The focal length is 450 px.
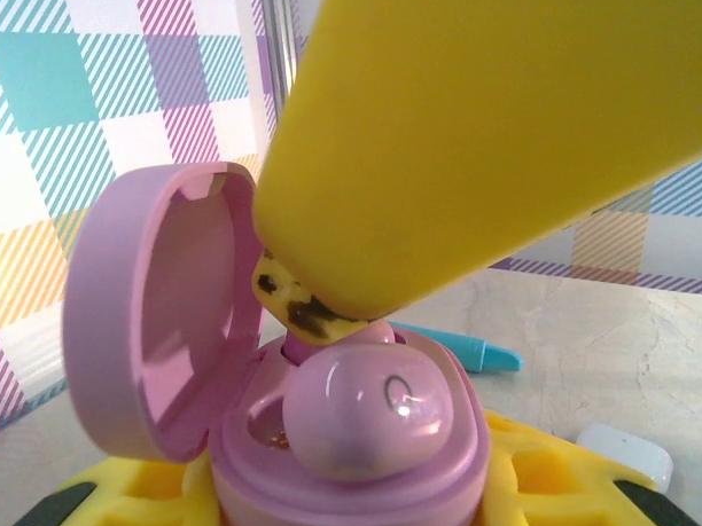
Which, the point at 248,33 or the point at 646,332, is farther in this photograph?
the point at 248,33

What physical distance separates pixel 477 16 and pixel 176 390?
0.194 ft

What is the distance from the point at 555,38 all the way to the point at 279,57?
31.47 inches

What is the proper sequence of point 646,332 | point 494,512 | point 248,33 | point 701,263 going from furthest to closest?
point 248,33, point 701,263, point 646,332, point 494,512

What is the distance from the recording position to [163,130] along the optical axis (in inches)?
22.93

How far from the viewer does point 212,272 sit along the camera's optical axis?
0.078m

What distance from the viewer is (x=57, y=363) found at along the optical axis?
488 millimetres

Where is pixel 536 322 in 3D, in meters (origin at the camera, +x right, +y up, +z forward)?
(0.214, -0.069, 0.519)

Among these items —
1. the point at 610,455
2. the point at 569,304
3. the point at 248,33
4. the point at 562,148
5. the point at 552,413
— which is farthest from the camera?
the point at 248,33

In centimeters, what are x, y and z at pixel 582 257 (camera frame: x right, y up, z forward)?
(34.4, 0.9, 66.9)

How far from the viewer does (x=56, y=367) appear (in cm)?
48.7

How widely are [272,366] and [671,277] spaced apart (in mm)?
712

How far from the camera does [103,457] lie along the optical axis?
0.376 metres

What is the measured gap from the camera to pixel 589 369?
0.434 meters

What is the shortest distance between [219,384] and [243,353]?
0.011m

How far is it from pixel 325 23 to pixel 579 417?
0.425 meters

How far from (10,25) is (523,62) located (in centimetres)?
55.6

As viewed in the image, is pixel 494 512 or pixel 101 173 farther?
pixel 101 173

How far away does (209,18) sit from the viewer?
0.627 meters

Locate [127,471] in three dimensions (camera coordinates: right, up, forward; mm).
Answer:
(-30, -28, 60)

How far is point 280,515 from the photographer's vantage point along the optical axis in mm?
49

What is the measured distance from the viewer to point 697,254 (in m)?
0.597

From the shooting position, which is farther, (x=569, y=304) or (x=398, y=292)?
(x=569, y=304)
